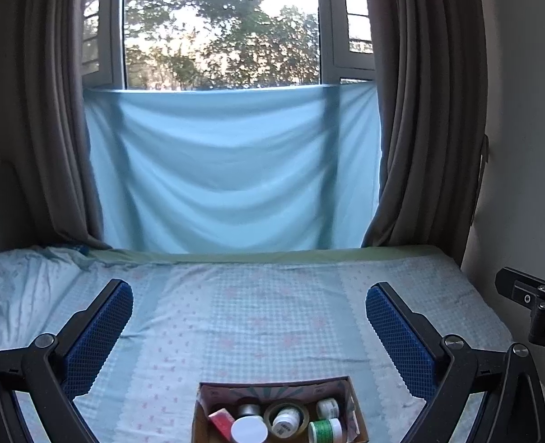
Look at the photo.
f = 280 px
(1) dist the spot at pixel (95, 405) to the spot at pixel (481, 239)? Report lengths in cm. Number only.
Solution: 141.5
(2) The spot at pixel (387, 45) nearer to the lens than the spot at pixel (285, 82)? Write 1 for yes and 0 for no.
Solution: 1
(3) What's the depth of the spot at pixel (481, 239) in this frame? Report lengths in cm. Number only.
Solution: 92.0
